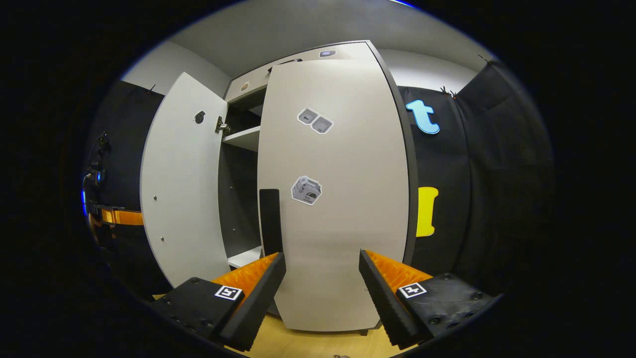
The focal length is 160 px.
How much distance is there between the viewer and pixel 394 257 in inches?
8.91

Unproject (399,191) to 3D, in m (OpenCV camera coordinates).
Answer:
(0.130, 0.014, 0.232)

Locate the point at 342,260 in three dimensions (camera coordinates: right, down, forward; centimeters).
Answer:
(4.2, 15.8, 25.2)

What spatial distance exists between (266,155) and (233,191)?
0.280 meters

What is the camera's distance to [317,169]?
27.4 centimetres

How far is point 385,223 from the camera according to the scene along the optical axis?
0.236 m

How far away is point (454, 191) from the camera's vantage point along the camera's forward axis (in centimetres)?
64.9

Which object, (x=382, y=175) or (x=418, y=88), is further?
(x=418, y=88)

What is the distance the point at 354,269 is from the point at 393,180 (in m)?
0.191

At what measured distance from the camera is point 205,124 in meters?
0.359

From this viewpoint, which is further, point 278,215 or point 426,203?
point 426,203

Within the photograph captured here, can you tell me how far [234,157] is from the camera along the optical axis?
501 millimetres

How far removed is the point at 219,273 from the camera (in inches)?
13.55

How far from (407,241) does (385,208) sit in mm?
80

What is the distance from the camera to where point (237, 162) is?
1.695 feet

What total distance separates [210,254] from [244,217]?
8.53 inches

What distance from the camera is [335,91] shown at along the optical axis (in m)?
0.273

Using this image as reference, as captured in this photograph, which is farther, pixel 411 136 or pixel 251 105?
pixel 251 105

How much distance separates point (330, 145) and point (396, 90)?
193 mm

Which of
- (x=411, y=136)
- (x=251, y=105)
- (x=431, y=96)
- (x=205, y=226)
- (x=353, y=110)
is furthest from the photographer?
(x=431, y=96)

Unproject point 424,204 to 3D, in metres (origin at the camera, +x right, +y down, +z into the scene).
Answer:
(0.566, 0.127, 0.709)

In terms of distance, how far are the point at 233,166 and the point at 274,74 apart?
37.1 centimetres

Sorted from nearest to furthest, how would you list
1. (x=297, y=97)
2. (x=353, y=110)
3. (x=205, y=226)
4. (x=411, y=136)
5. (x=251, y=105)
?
(x=411, y=136)
(x=353, y=110)
(x=297, y=97)
(x=205, y=226)
(x=251, y=105)
